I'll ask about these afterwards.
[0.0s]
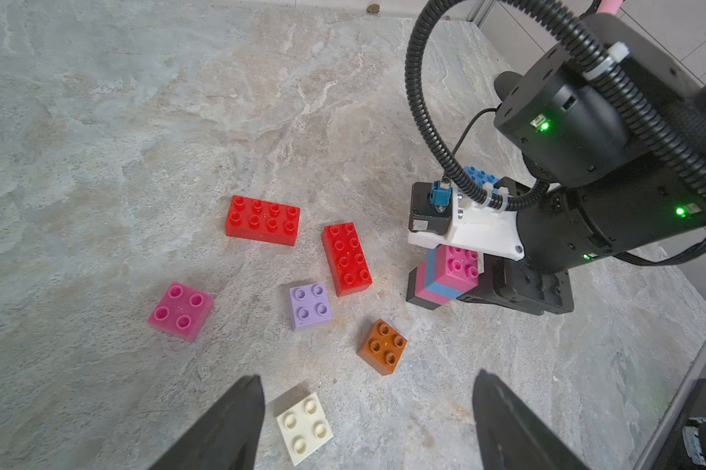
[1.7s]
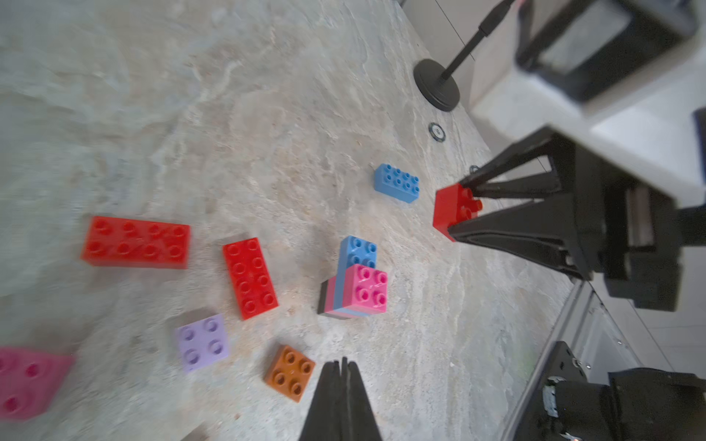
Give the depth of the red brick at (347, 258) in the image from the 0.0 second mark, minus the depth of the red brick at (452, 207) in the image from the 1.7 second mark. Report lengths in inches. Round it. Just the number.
4
